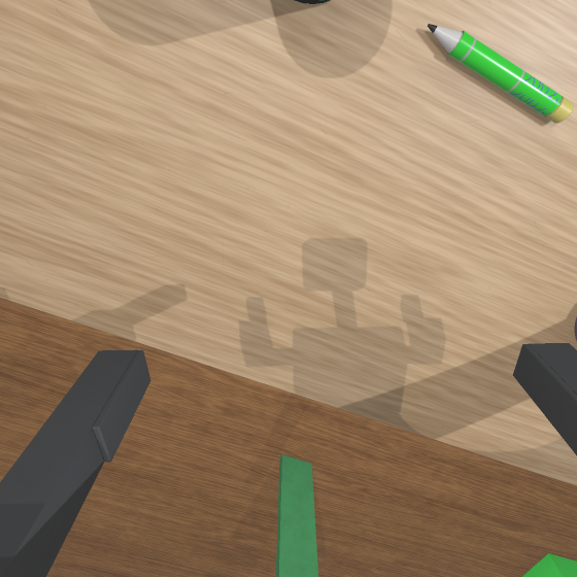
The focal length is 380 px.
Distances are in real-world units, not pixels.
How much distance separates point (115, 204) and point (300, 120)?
0.15 m

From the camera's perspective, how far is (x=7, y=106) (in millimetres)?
250

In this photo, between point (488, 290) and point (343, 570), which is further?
point (343, 570)

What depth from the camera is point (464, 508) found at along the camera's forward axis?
5.746 ft

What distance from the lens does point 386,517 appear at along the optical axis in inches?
70.16

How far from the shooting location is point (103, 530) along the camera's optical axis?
1.83 m

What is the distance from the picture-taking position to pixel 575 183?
0.881ft

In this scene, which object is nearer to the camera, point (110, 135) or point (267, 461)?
point (110, 135)

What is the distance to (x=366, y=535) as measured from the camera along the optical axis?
183.7cm

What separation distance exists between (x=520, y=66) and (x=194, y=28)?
0.21 metres

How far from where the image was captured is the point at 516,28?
230mm

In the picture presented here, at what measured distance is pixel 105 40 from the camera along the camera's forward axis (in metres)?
0.23

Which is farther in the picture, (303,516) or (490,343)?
(303,516)

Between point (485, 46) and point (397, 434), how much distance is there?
1.57 m

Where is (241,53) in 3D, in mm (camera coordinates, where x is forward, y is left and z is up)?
(237, 30, 148)

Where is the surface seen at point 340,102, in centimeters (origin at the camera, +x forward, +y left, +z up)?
(24.8, -3.4, 12.3)

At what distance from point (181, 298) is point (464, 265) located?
22.7 cm

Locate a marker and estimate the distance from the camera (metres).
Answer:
(503, 73), 0.229 metres
